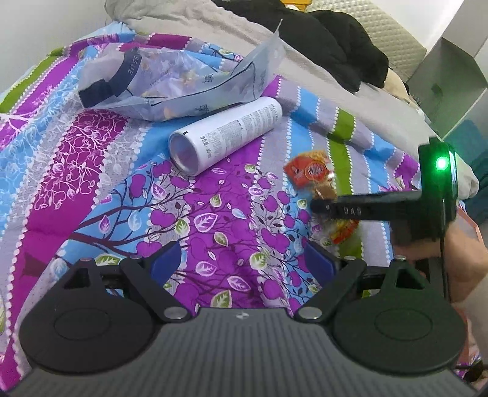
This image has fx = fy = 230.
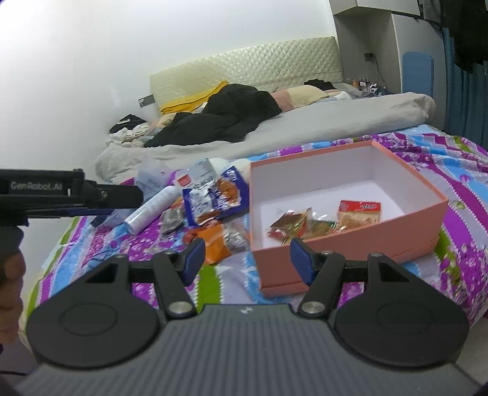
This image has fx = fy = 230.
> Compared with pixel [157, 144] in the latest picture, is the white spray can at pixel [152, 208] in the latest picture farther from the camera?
no
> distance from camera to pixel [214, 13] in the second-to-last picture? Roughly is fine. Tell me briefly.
0.45m from the camera.
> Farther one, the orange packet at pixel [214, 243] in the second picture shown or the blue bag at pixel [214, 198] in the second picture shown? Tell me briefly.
The blue bag, by depth.
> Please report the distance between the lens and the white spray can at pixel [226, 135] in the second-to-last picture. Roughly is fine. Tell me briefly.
Maybe 0.27m.
